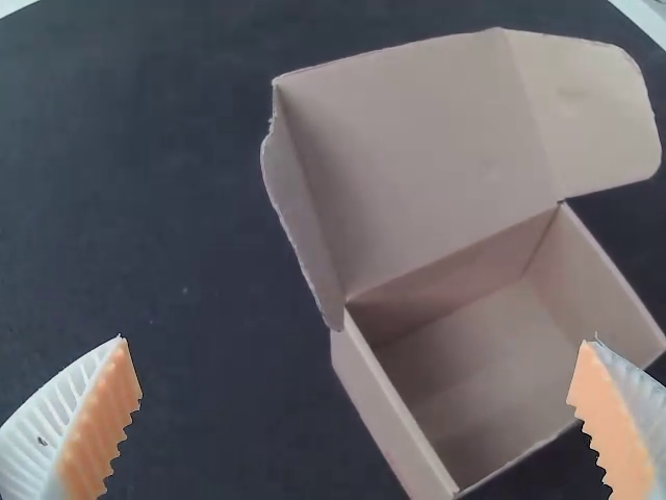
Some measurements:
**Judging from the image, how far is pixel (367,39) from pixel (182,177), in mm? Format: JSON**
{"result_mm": 269}

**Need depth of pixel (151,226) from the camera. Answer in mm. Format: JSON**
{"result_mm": 438}

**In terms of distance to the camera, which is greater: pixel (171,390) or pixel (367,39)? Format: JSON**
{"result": "pixel (367,39)"}

